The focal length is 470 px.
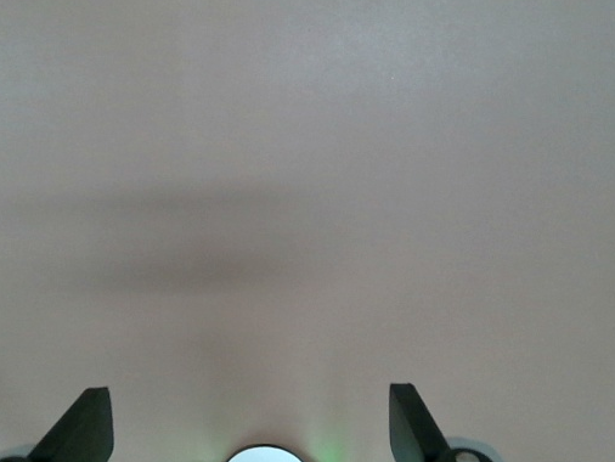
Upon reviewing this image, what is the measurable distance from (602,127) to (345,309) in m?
0.412

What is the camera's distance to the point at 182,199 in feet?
2.073

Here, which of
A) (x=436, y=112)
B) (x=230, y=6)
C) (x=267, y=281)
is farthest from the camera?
(x=267, y=281)

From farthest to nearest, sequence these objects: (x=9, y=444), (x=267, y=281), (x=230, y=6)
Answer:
(x=9, y=444), (x=267, y=281), (x=230, y=6)

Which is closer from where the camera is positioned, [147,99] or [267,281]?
[147,99]

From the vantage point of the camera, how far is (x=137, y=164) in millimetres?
619

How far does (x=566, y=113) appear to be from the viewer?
0.615 meters

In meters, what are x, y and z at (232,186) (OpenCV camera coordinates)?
(-0.101, -0.060, 0.629)

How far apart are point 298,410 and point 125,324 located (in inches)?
11.33

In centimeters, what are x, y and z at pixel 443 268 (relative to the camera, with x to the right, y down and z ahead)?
(18.7, 5.1, 66.3)

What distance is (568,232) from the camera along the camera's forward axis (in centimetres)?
65.4

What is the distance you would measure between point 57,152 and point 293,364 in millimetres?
444

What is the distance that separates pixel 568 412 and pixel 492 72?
1.676ft

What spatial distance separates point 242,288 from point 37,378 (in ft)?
1.153

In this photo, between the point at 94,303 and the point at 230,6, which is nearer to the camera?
the point at 230,6

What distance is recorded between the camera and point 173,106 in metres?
0.601

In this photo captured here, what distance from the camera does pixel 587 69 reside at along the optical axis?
0.602m

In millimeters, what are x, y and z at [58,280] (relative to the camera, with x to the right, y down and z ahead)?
(-358, 71, 656)

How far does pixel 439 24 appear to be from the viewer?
585mm

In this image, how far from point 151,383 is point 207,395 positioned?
86 millimetres

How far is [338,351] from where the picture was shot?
69.2cm

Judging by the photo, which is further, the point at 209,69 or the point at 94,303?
the point at 94,303

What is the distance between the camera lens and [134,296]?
66.4cm
